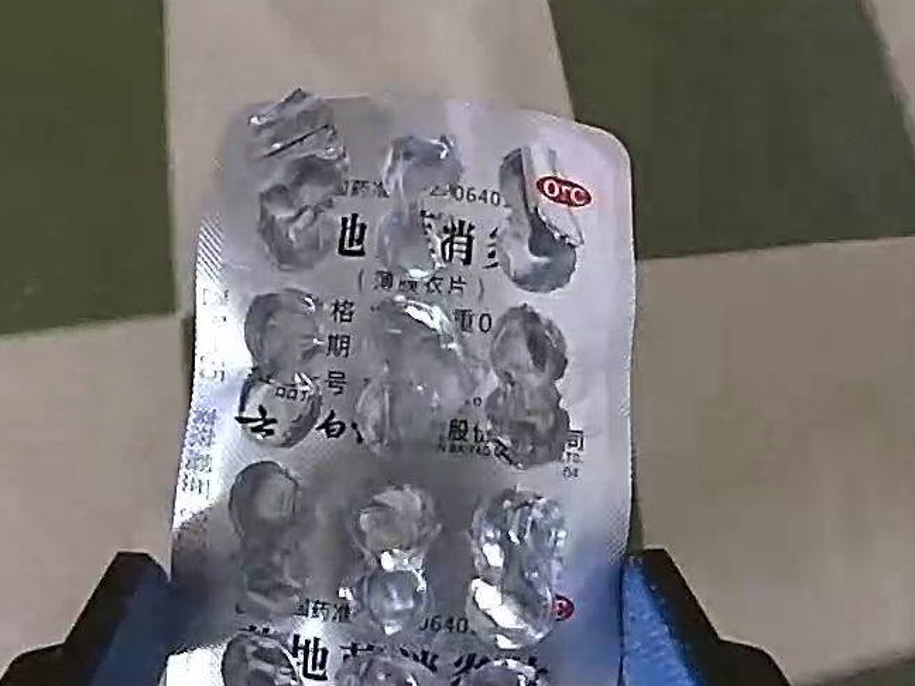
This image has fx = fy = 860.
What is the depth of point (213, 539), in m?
0.12
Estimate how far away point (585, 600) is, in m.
0.11
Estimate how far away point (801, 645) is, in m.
0.15
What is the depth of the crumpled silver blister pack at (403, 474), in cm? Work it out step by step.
Physical span ≈ 6.4 cm
Opposite edges: (181, 461), (631, 489)
Span in the image = √((631 − 181)² + (489 − 461)²) = 451 px
Depth = focal length × physical span ÷ span in the image = 860 × 6.4 ÷ 451 = 12.2 cm
